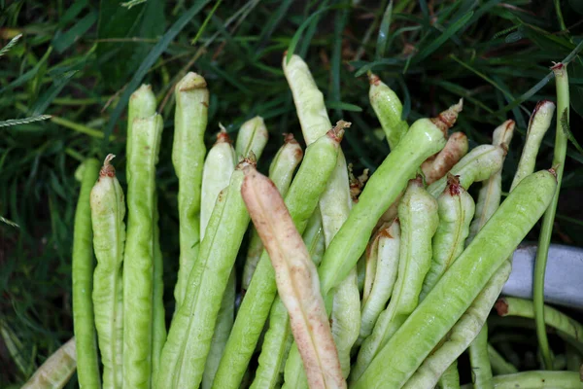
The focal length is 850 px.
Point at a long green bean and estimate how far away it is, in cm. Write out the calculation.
Location: (553, 209)
Opposite edges: (544, 364), (565, 66)
Apparent size = sqrt((565 - 544)**2 + (364 - 66)**2) = 299 px
Physical size ~ 17.4 cm
Distance = focal length * physical size / apparent size = 850 * 17.4 / 299 = 49.5 cm
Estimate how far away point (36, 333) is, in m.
0.64
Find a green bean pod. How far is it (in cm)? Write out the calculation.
Location: (189, 171)
Opposite edges: (178, 307), (191, 72)
Apparent size = sqrt((191 - 178)**2 + (307 - 72)**2) = 235 px
Physical size ~ 14.5 cm
Distance = focal length * physical size / apparent size = 850 * 14.5 / 235 = 52.4 cm
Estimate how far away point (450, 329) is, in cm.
46.9
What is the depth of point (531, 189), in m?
0.48
